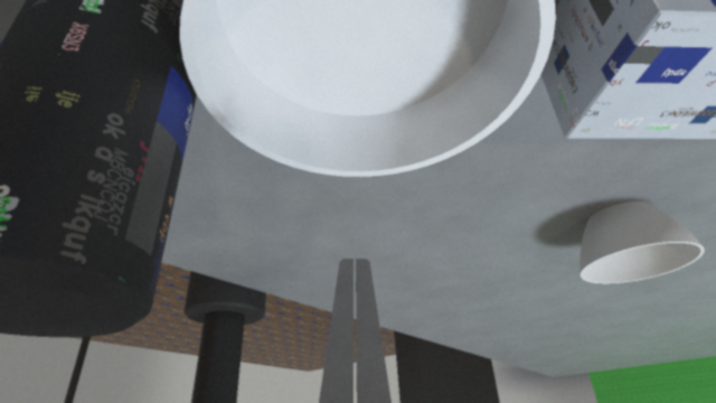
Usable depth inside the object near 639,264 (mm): 38
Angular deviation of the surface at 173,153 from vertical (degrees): 0
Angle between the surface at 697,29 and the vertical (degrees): 90
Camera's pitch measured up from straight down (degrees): 59
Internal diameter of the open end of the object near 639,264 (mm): 81
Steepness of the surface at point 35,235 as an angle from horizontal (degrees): 90
